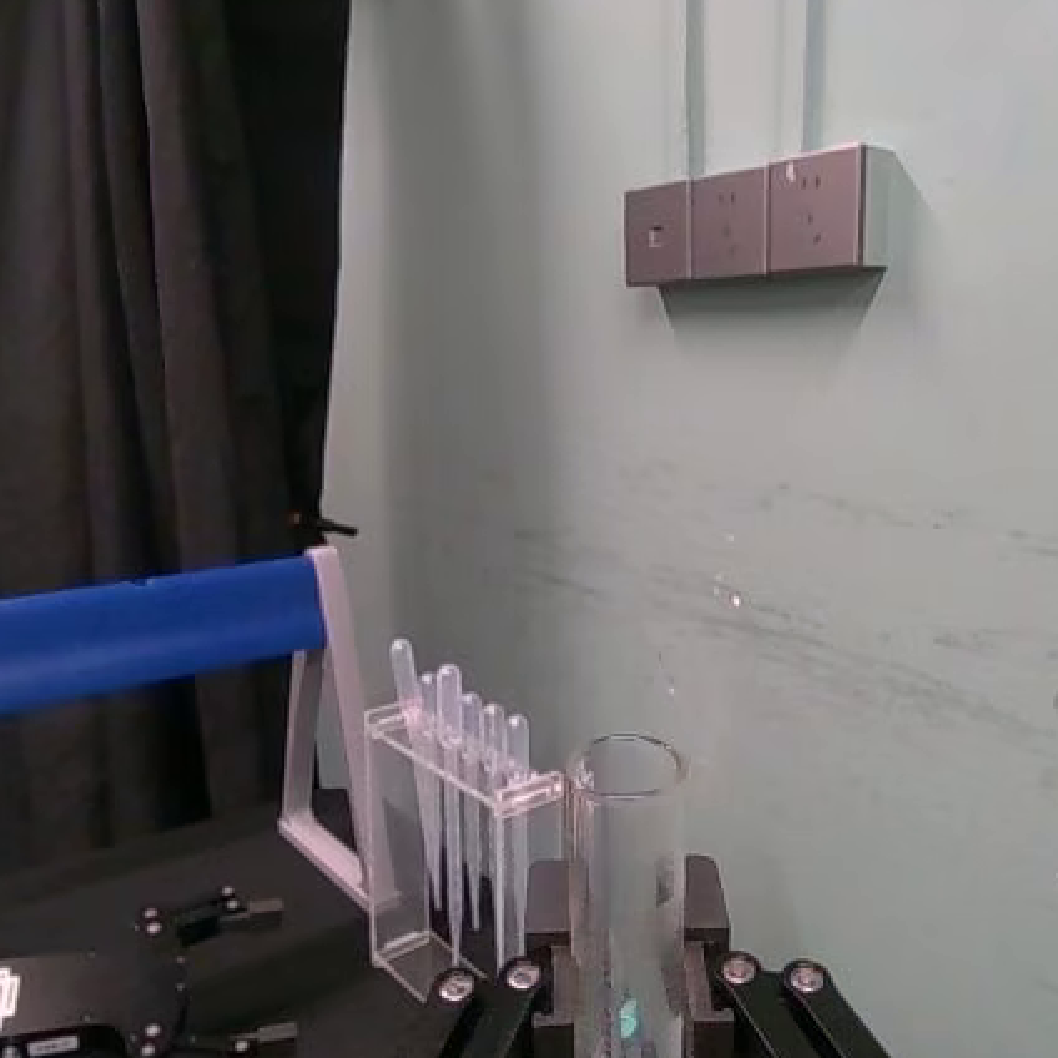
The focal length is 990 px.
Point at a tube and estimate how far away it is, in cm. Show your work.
Pixel: (627, 867)
Edge pixels: (570, 911), (682, 909)
Span in pixels = sqrt((682 - 570)**2 + (911 - 909)**2) = 112 px
Actual span ~ 1.7 cm
Distance = focal length * actual span / span in pixels = 990 * 1.7 / 112 = 15.0 cm
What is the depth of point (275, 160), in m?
1.192
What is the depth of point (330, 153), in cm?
123.6
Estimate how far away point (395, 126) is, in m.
1.307
